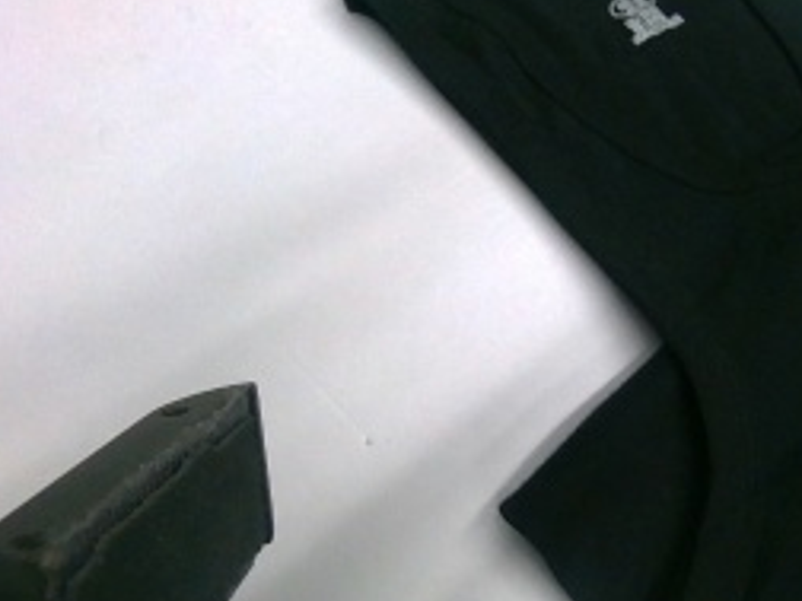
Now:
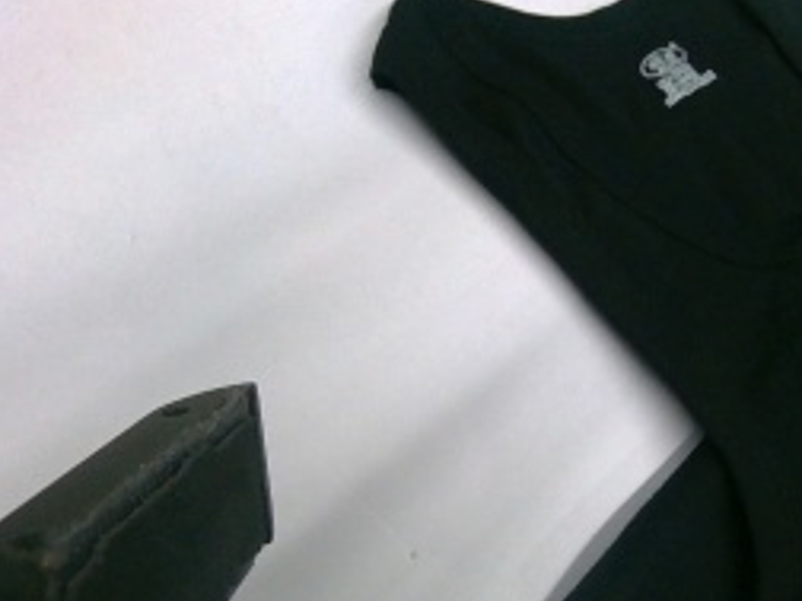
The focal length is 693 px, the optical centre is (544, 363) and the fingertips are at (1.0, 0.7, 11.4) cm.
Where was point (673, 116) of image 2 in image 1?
[640, 52]
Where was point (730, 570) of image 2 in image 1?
[685, 467]
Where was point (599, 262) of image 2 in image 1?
[562, 177]
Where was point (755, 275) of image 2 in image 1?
[716, 199]
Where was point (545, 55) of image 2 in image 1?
out of view
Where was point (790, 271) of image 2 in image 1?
[751, 197]
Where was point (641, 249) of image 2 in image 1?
[603, 169]
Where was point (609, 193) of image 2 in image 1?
[574, 117]
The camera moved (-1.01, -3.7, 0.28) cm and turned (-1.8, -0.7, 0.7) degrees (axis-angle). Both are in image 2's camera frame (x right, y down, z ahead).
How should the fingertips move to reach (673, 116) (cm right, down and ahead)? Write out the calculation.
Same point in image 1: (640, 52)
Lens distortion: small
With the camera's turn undone = (640, 52) rotated by (1.8, 0.7, -0.7) degrees = (646, 24)
Disparity in y = 24 − 116 = -92 px
Pixels from centre = 24 − 363 = -339 px
Depth = (focal length × move down − pixels from centre × move ahead) / disparity = (693 × (-3.7) − (-339) × 0.28) / (-92) = (-2564.1 − (-94.92)) / (-92) = -2469.18 / (-92) = 26.8 cm
Right of the camera = (x − centre x) × depth / focal length = (673 − 544) × 26.8 / 693 = 5.0 cm
Down from the camera = (y − centre y) × depth / focal length = (116 − 363) × 26.8 / 693 = -9.6 cm
Offset = (right, down, depth) − fingertips = (5.0, -9.6, 26.8) − (1.0, 0.7, 11.4) = (4.0, -10.3, 15.4) cm
Is that point where the fingertips would close? no
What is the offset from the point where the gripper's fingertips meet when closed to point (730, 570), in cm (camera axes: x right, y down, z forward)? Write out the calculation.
Same point in image 1: (685, 467)
Lens distortion: small
With the camera's turn undone = (685, 467) rotated by (1.8, 0.7, -0.7) degrees = (694, 443)
Disparity in y = 443 − 570 = -127 px
Pixels from centre = 443 − 363 = 80 px
Depth = (focal length × move down − pixels from centre × move ahead) / disparity = (693 × (-3.7) − 80 × 0.28) / (-127) = (-2564.1 − 22.4) / (-127) = -2586.5 / (-127) = 20.4 cm
Right of the camera = (x − centre x) × depth / focal length = (730 − 544) × 20.4 / 693 = 5.5 cm
Down from the camera = (y − centre y) × depth / focal length = (570 − 363) × 20.4 / 693 = 6.1 cm
Offset = (right, down, depth) − fingertips = (5.5, 6.1, 20.4) − (1.0, 0.7, 11.4) = (4.5, 5.4, 9.0) cm
Is that point where the fingertips would close? no
